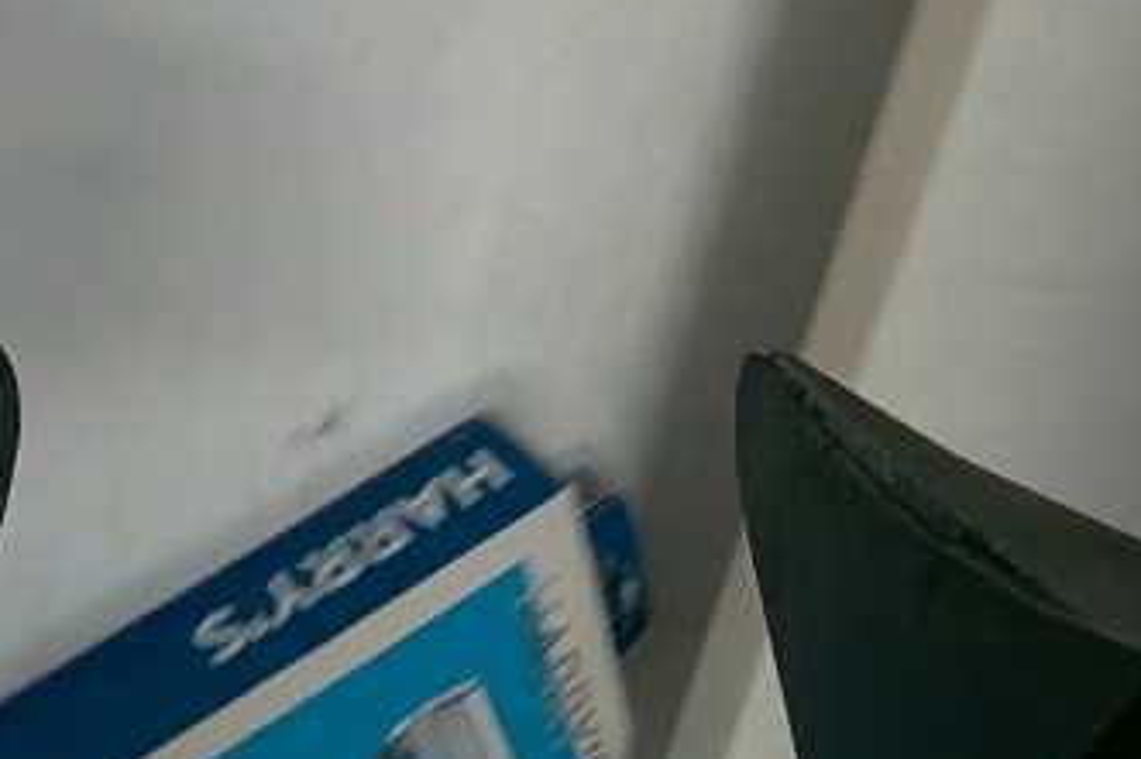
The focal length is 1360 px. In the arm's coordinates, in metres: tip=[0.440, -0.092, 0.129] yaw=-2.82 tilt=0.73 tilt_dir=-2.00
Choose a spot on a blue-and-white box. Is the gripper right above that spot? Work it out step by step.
Blue-and-white box: pixel (331, 753)
Where the gripper would land: (74, 112)
Error right in the image ≈ 0.033 m
Error up in the image ≈ -0.139 m
Image right, in the arm's axes = (cos(yaw), sin(yaw)) = (cos(-2.82), sin(-2.82)) = (-0.949, -0.316)
Image up, in the arm's axes = (-sin(yaw), cos(yaw)) = (0.316, -0.949)
Move = error right * image right + error up * image up = 0.033 * (-0.949, -0.316) + (-0.139) * (0.316, -0.949) = (-0.075, 0.121) m
Target = tip + move = (0.440, -0.092) + (-0.075, 0.121) = (0.365, 0.029) m
Length of the move = sqrt((-0.075)^2 + 0.121^2) = 0.142 m
Lined up (within 0.02 m)? 0.142 >= 0.02, so no
